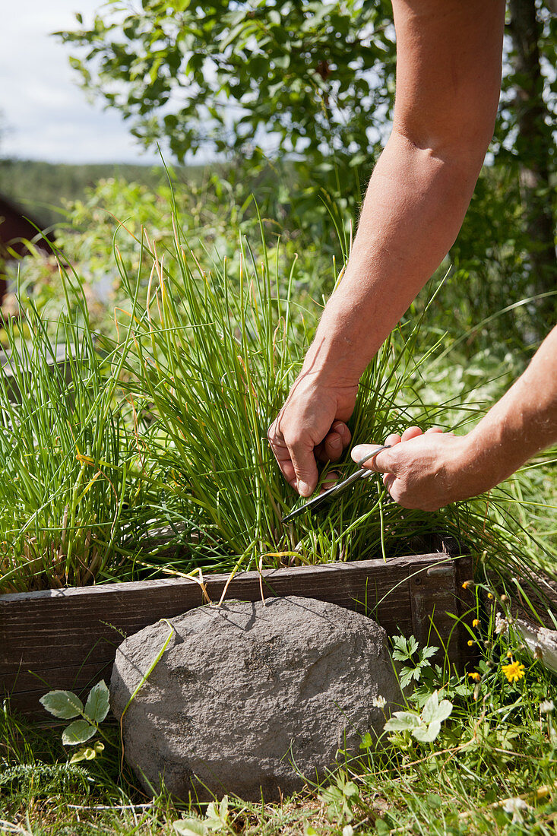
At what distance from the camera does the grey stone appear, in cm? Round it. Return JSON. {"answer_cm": 88}
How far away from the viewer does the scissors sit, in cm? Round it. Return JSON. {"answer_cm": 93}
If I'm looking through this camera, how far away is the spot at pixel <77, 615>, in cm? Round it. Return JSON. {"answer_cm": 92}
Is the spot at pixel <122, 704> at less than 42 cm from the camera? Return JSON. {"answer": false}
